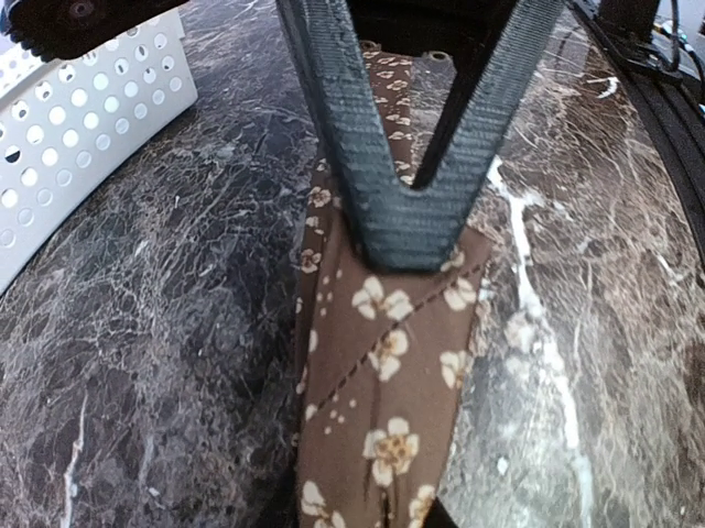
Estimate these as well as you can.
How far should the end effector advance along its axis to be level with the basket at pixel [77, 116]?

About 10.5 cm along the axis.

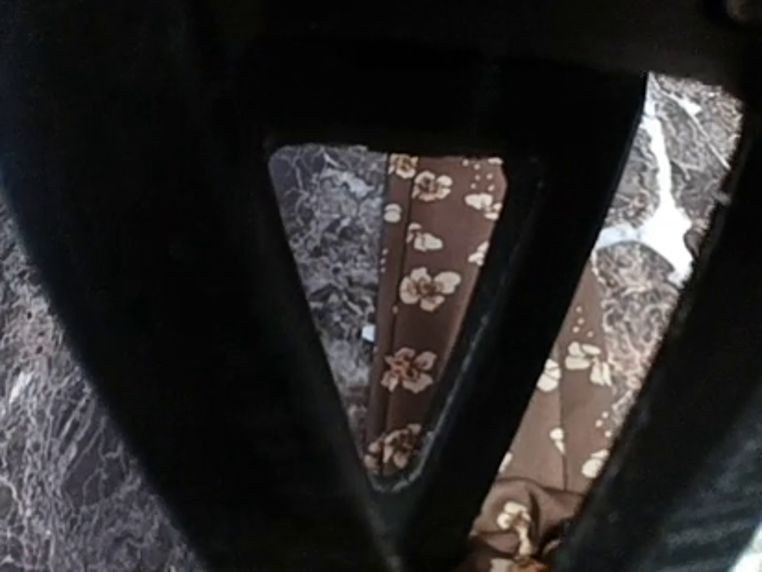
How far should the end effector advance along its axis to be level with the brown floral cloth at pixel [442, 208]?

About 7.6 cm along the axis.

